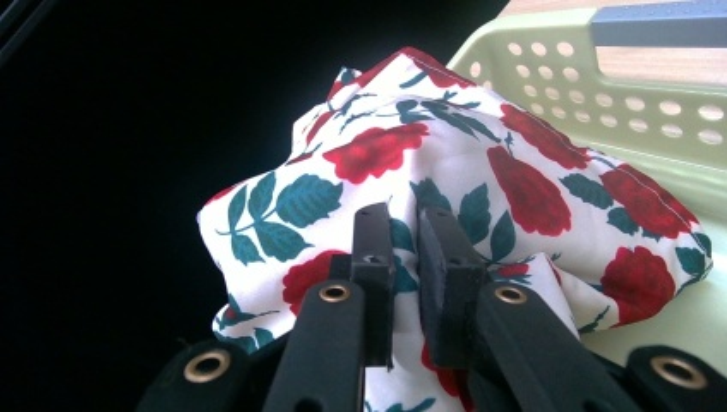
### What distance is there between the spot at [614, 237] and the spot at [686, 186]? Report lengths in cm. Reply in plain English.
9.1 cm

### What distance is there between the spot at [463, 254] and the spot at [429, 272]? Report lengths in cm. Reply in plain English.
1.1 cm

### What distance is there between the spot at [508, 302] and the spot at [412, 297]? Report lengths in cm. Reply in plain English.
2.6 cm

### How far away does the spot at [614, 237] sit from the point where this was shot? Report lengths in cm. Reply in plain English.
I'd estimate 13.1 cm.

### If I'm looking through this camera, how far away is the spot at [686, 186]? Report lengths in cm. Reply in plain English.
Estimated at 18.3 cm.

